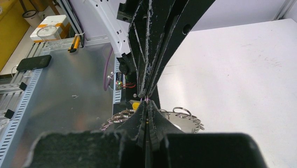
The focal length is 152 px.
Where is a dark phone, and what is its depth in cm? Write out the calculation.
Position in the image: (33, 63)
Opposite edges: (17, 66), (50, 60)
Span in pixels = √((50 − 17)² + (66 − 60)²) = 34 px
Actual span ≈ 15.7 cm
Depth = focal length × actual span ÷ span in pixels = 152 × 15.7 ÷ 34 = 70.2 cm
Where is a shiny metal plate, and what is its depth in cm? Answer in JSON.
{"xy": [70, 97], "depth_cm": 57.0}
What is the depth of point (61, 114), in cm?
52.9
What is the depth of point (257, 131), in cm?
43.9
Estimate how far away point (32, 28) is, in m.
2.30
